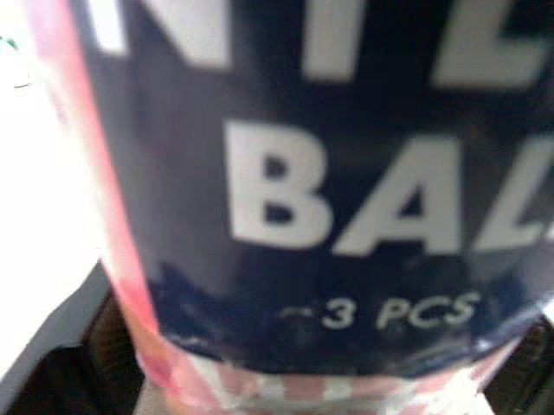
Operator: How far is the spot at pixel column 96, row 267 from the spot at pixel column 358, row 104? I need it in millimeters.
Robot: 61 millimeters
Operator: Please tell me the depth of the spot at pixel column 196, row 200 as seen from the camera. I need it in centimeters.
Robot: 4.1 centimeters
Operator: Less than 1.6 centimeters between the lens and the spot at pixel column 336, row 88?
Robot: Nope
